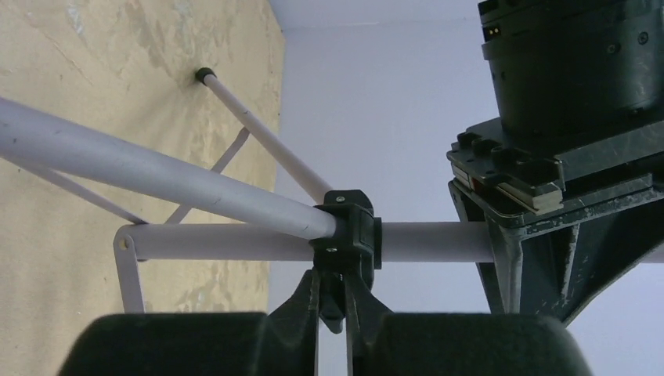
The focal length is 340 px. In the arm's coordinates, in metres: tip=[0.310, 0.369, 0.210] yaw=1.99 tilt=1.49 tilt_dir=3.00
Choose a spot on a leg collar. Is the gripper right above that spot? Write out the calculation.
Leg collar: pixel (348, 230)
Spot straight below the gripper: (332, 275)
Error right in the image ~ -0.011 m (measured parallel to the ground, though from here the point appears right of the landing spot)
Error up in the image ~ 0.017 m
Image right, in the arm's axes = (cos(yaw), sin(yaw)) = (cos(1.99), sin(1.99)) = (-0.407, 0.913)
Image up, in the arm's axes = (-sin(yaw), cos(yaw)) = (-0.913, -0.407)
Move = error right * image right + error up * image up = -0.011 * (-0.407, 0.913) + 0.017 * (-0.913, -0.407) = (-0.011, -0.017) m
Target = tip + move = (0.310, 0.369) + (-0.011, -0.017) = (0.299, 0.352) m
Distance to move = sqrt((-0.011)**2 + (-0.017)**2) = 0.02025 m
Lined up (within 0.02 m)? 0.02025 >= 0.02, so no
